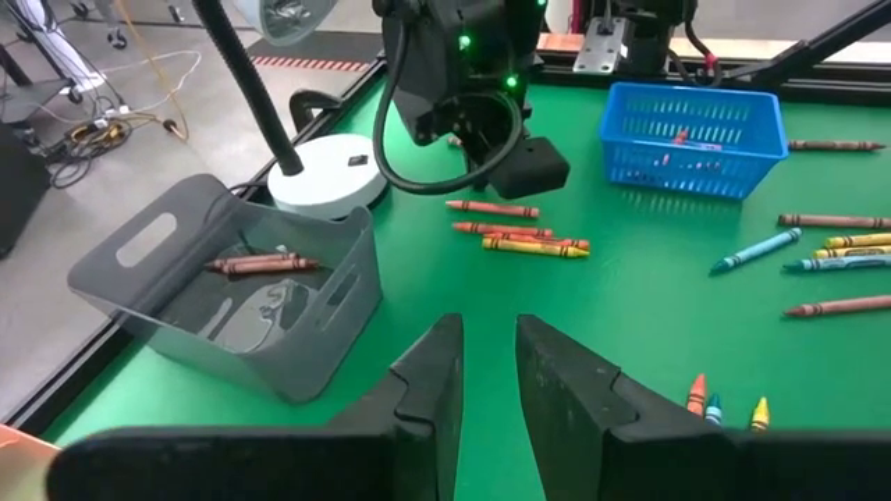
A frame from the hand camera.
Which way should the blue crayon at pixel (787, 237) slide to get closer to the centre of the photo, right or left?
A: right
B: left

B

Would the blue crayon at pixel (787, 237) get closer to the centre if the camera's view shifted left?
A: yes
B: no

B

